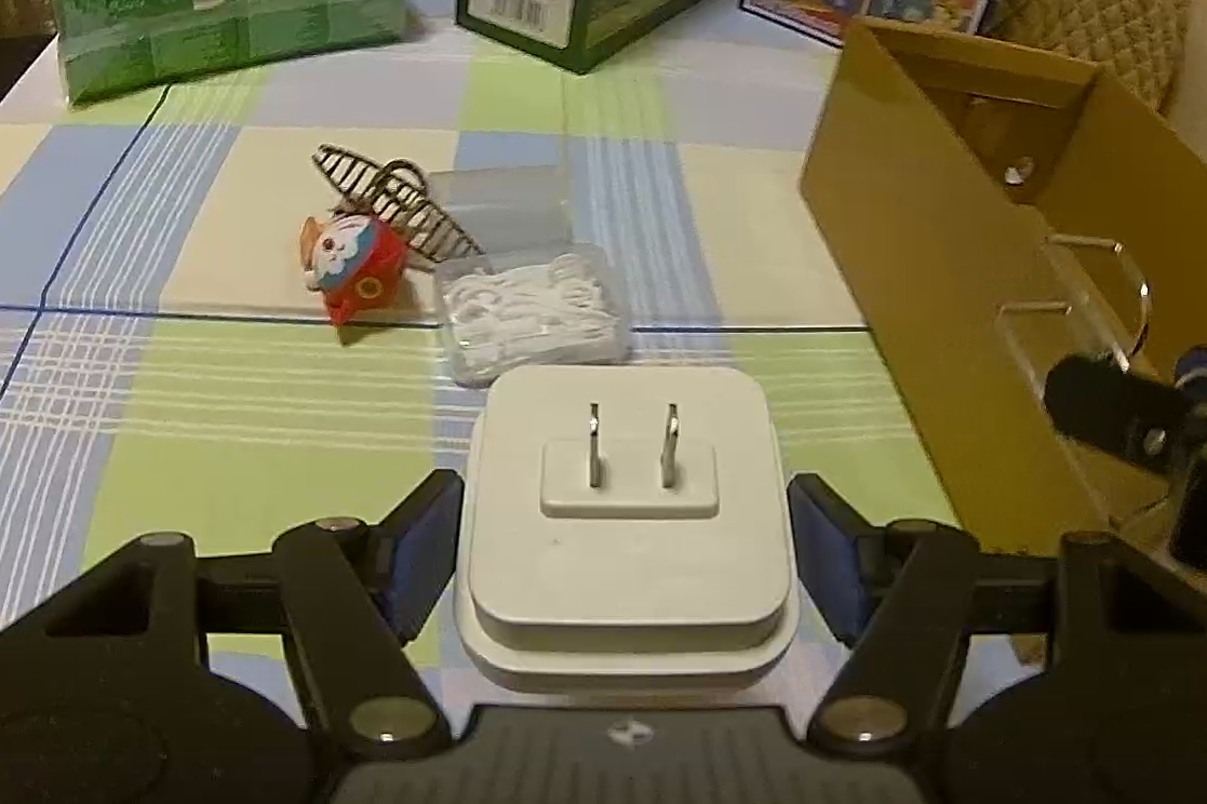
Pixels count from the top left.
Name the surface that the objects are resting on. A table with a checked cloth
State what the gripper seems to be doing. Holding or moving a plug adapter
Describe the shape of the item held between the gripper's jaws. It is a square block with rounded corners and two flat prongs sticking out.
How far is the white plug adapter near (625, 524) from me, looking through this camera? 12.2 centimetres.
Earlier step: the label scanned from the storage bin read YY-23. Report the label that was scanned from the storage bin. YY-23
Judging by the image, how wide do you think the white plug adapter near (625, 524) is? 5.1 centimetres.
